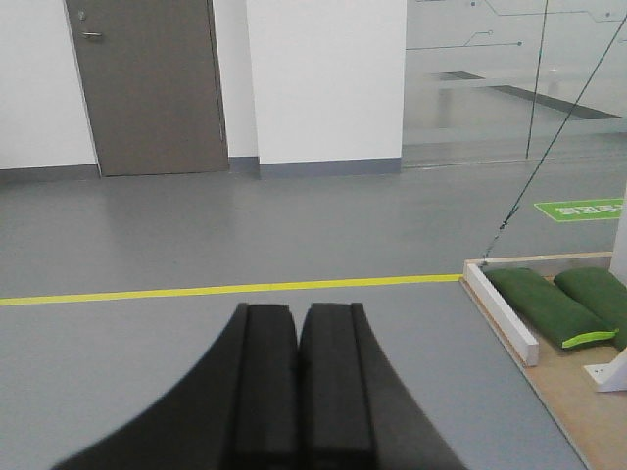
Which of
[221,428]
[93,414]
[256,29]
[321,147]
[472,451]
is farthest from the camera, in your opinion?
[321,147]

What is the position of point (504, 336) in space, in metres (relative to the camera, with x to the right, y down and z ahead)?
(0.649, 0.393, 1.558)

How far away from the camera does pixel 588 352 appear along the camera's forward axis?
145.8 cm

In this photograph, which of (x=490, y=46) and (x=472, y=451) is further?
(x=490, y=46)

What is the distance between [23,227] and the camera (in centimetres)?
265.6

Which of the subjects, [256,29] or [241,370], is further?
[256,29]

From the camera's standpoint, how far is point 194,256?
2225 millimetres

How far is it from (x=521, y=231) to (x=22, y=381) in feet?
6.986

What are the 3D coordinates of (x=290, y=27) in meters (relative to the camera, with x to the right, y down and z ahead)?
(-0.067, -1.115, 2.903)

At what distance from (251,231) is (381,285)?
32.01 inches

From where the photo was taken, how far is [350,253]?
2.172 metres

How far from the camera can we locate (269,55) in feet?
9.706

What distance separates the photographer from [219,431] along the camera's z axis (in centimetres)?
8.0

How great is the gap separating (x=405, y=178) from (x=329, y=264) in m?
1.252

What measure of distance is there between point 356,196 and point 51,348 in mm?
1780

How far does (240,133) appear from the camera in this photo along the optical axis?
3.366 m

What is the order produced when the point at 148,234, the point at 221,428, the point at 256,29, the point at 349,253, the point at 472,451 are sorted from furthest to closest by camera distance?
the point at 256,29
the point at 148,234
the point at 349,253
the point at 472,451
the point at 221,428

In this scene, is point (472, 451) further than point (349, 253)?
No

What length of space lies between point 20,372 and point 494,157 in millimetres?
3013

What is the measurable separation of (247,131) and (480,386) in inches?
95.37

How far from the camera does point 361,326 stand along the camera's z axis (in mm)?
116

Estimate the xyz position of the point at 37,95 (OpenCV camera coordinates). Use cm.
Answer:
(-175.1, -78.7, 323.0)

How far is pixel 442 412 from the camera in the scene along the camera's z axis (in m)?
1.284
